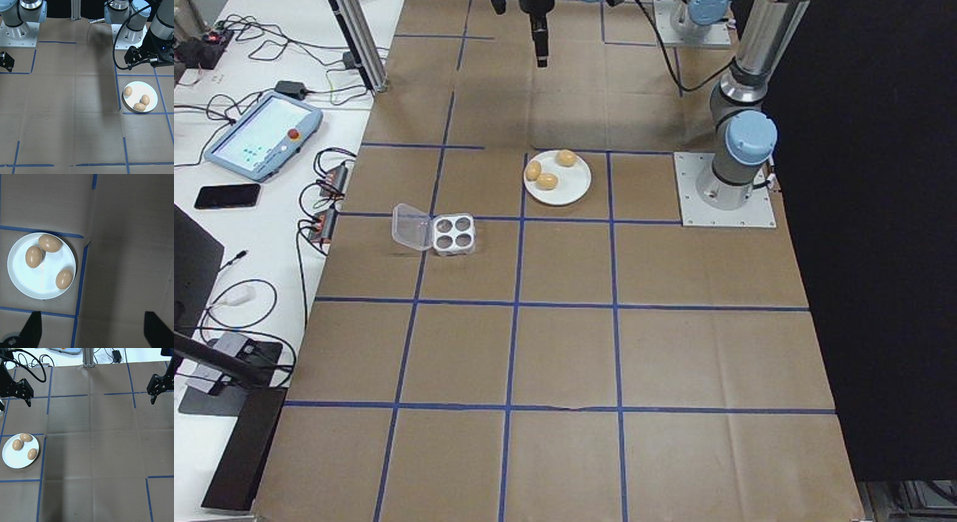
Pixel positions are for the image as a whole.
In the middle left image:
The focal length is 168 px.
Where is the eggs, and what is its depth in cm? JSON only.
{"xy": [49, 242], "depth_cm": 41.2}
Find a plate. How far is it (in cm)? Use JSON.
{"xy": [40, 279], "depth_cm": 47.1}
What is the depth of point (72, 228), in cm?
43.9
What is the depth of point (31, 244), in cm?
44.8
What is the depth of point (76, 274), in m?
0.467
